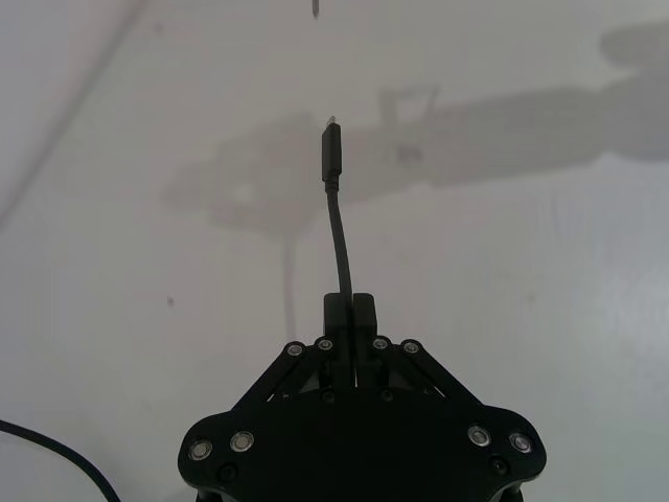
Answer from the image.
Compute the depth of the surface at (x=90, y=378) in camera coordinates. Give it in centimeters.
24 cm
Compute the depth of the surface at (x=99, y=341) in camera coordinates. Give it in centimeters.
25 cm
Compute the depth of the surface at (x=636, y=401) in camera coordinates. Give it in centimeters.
20 cm
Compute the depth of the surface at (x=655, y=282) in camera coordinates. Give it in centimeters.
23 cm
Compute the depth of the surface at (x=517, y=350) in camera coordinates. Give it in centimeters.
22 cm
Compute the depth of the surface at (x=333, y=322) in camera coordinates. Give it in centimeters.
16 cm
